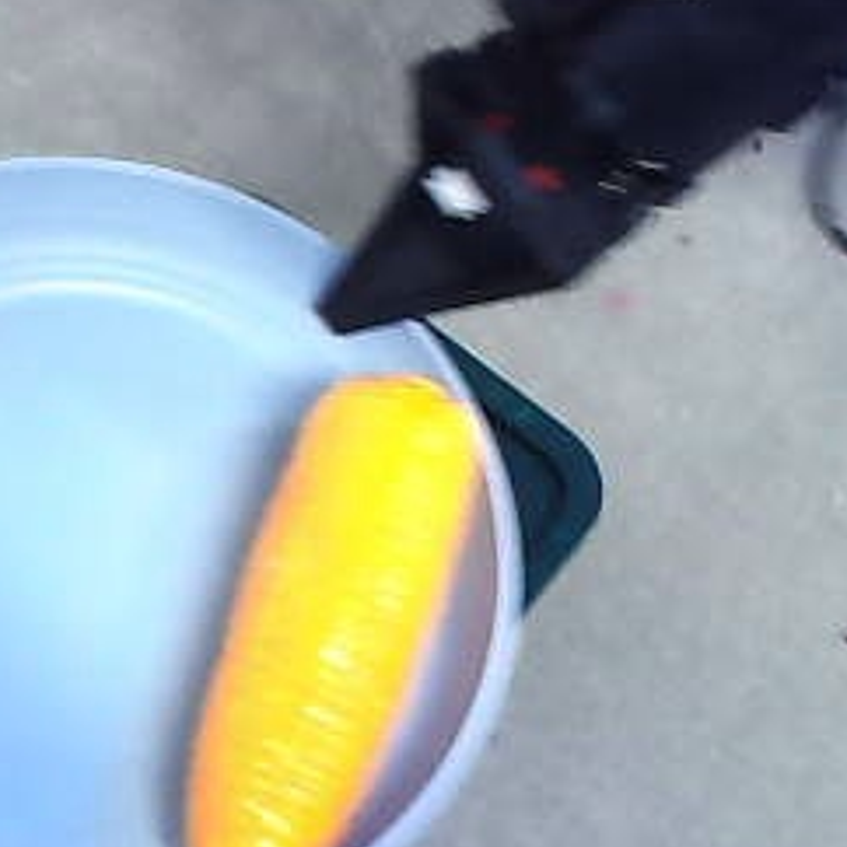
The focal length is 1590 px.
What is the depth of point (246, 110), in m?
0.534
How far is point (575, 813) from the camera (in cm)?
45.4
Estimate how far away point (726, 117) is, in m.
0.352
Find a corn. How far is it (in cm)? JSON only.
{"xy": [348, 575], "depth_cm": 40.6}
